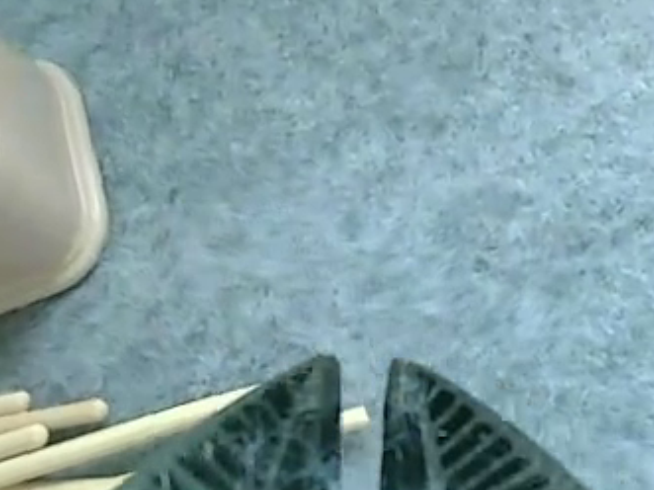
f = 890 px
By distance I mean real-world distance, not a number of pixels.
[request] Any idea how far pixel (x=394, y=336) is from pixel (x=297, y=348)?
[reply] Roughly 2.4cm.
[request] Give an estimate of the distance between pixel (x=64, y=141) and pixel (x=342, y=204).
[reply] Roughly 7.8cm.
[request] Can you estimate how far pixel (x=619, y=4) is from pixel (x=78, y=135)?
[reply] Roughly 14.7cm.
[request] What's the depth to pixel (x=64, y=141)?
[reply] Roughly 24.4cm.
[request] please estimate depth for pixel (x=595, y=4)
[reply] Roughly 22.2cm.
[request] At what distance from the camera does pixel (x=394, y=336) appear?
[reply] Roughly 20.8cm.
[request] So how far away from us is pixel (x=297, y=348) in this picture?
[reply] Roughly 21.5cm.
